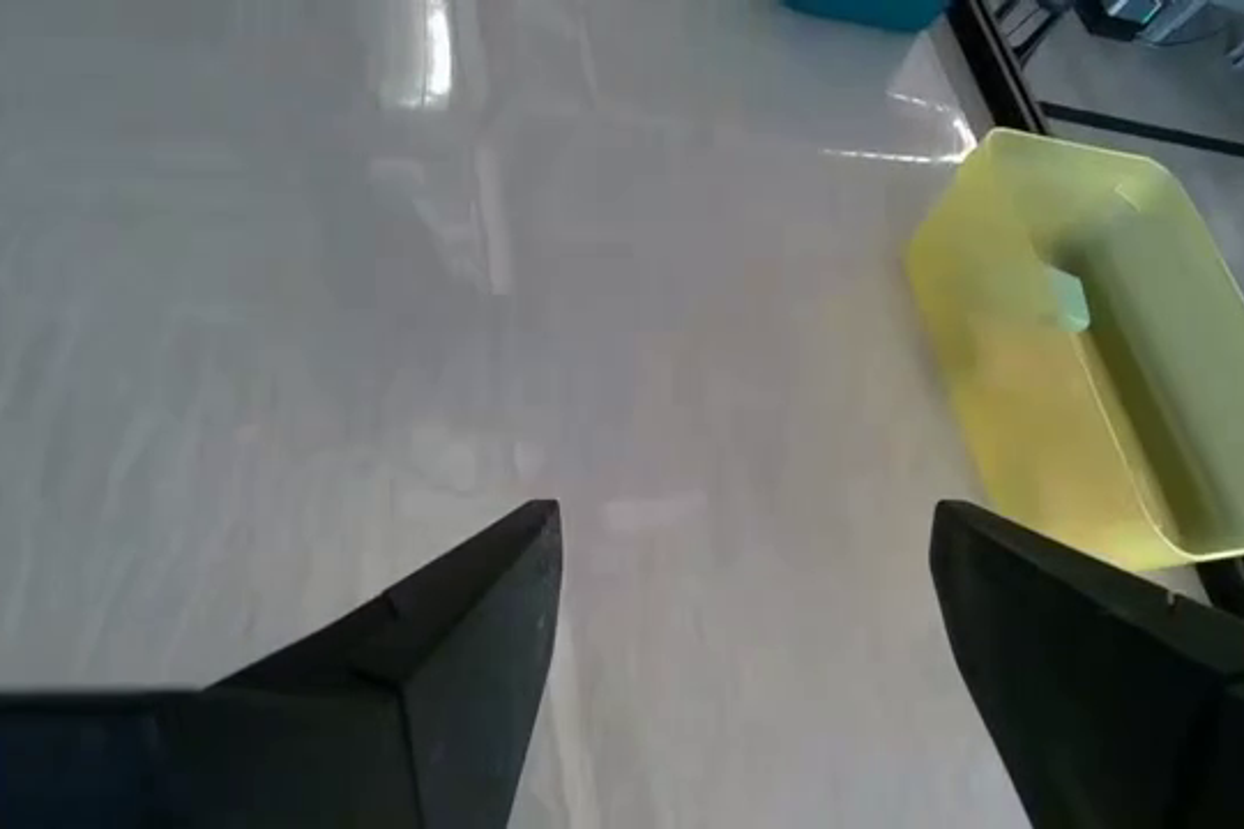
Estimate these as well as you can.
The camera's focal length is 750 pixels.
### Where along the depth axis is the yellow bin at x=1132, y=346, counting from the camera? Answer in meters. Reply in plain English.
The camera sees the yellow bin at x=1132, y=346 at a depth of 0.367m.

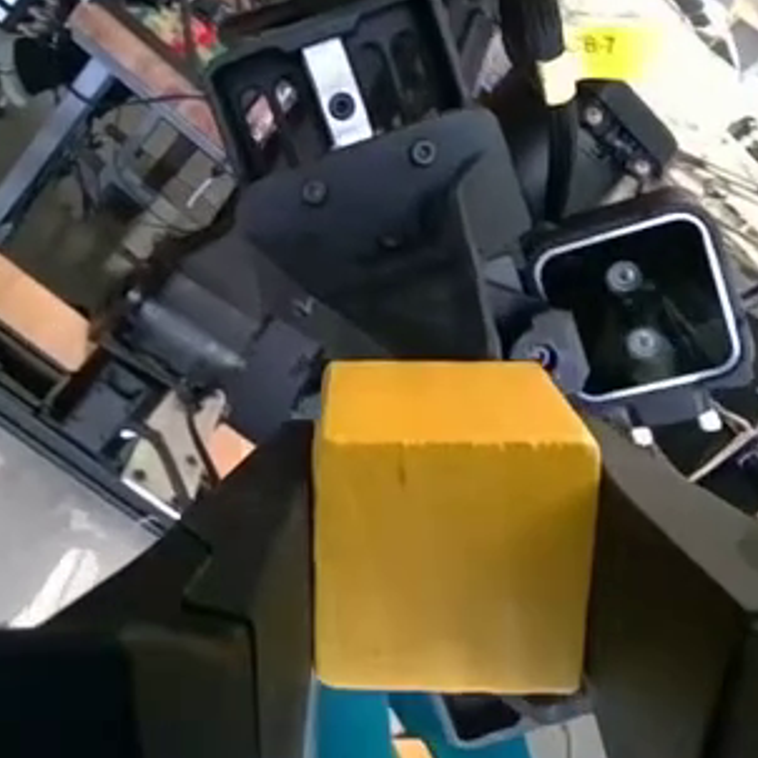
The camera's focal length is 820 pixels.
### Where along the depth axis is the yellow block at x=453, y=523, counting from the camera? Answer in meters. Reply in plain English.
The camera sees the yellow block at x=453, y=523 at a depth of 0.085m.

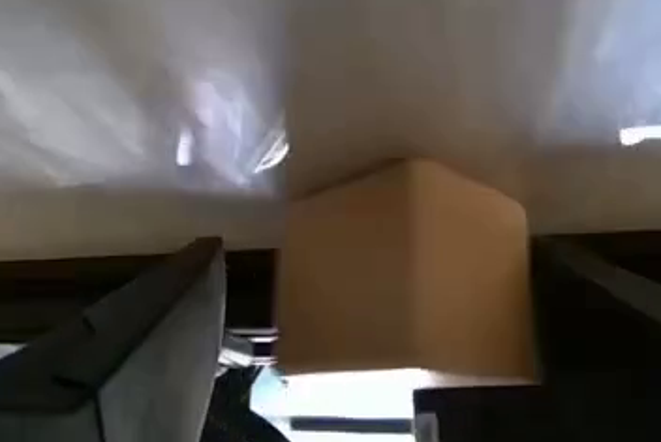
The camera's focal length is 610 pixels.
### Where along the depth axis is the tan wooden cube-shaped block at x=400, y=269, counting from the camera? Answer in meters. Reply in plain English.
The camera sees the tan wooden cube-shaped block at x=400, y=269 at a depth of 0.085m.

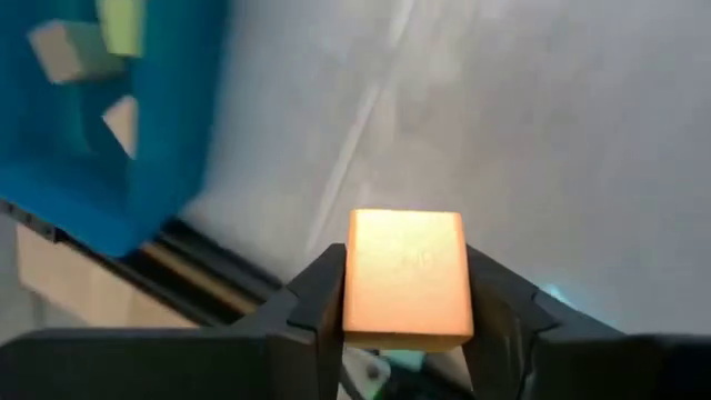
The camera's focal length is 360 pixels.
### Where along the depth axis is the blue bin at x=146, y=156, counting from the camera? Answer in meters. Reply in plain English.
The camera sees the blue bin at x=146, y=156 at a depth of 0.181m.

